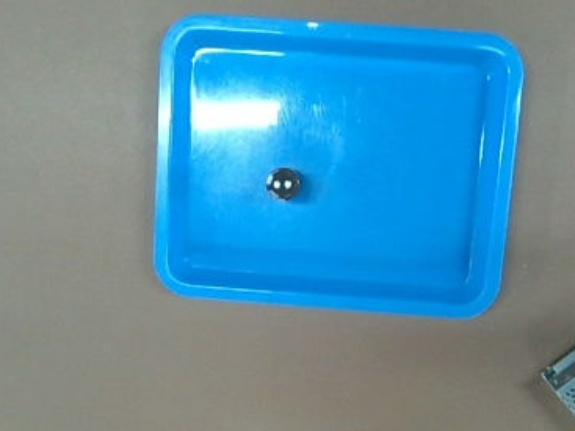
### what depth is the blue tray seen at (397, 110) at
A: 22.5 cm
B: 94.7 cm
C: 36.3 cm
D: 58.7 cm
D

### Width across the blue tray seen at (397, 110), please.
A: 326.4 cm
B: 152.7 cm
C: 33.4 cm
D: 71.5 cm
C

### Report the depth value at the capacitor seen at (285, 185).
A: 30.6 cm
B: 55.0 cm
B

